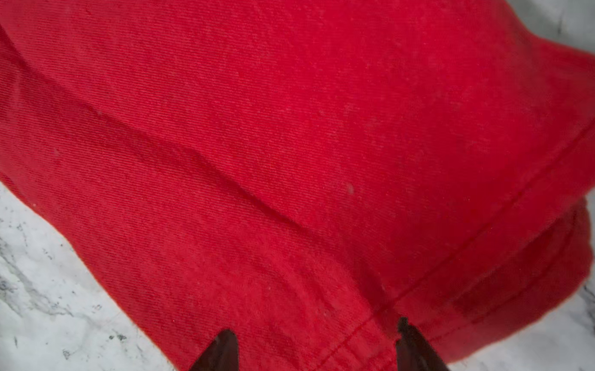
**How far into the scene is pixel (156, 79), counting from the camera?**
Around 0.154 meters

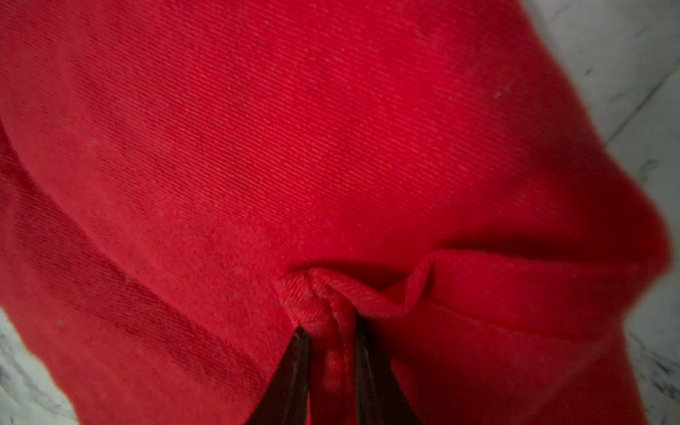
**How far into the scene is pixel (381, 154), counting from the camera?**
Around 0.069 meters

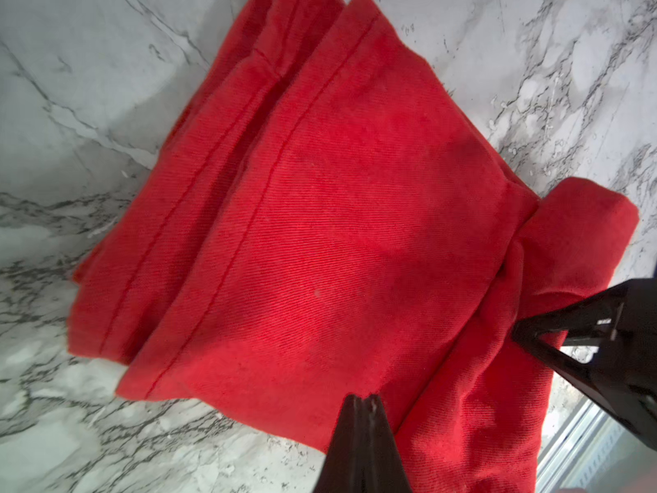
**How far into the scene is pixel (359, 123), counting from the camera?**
Around 0.145 meters

